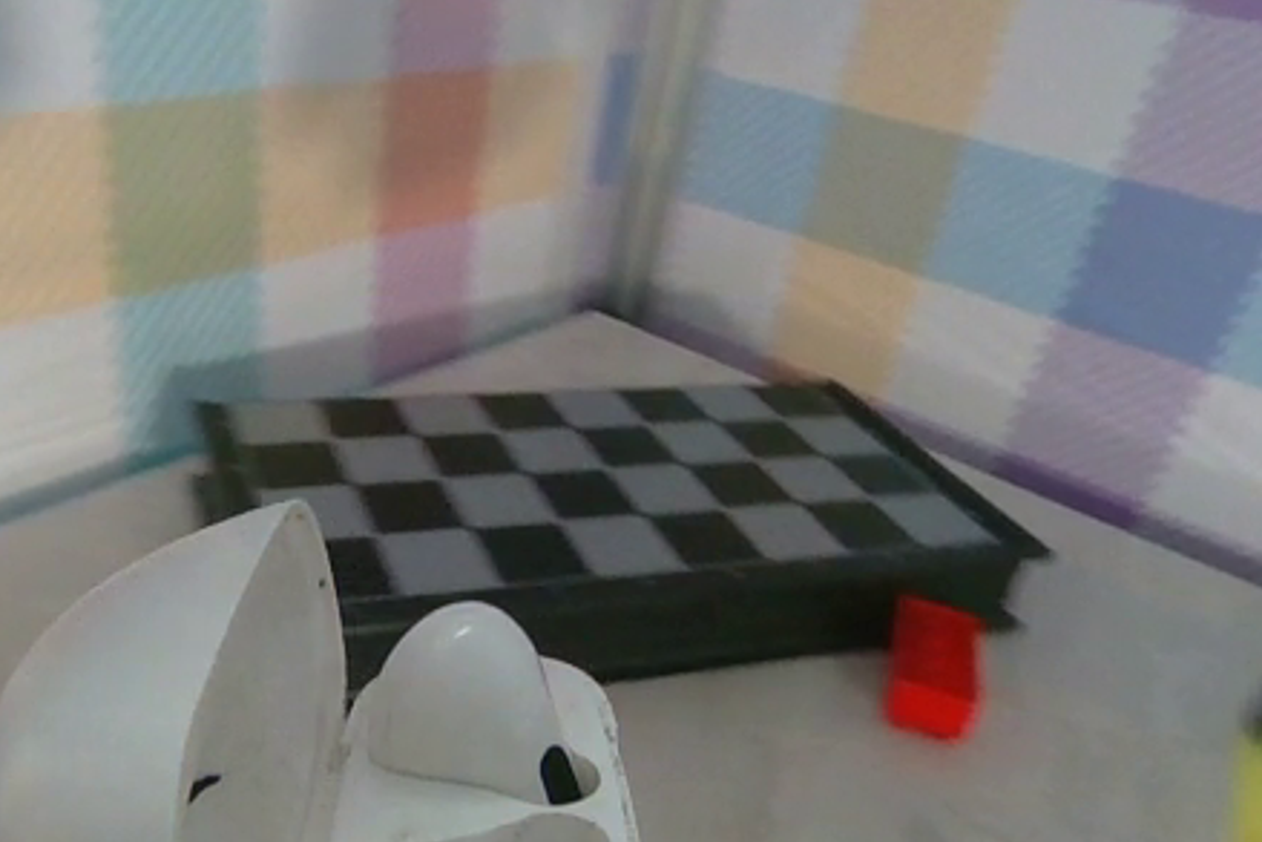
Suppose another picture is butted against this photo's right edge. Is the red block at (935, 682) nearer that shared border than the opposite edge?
yes
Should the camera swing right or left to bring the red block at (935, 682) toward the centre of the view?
right
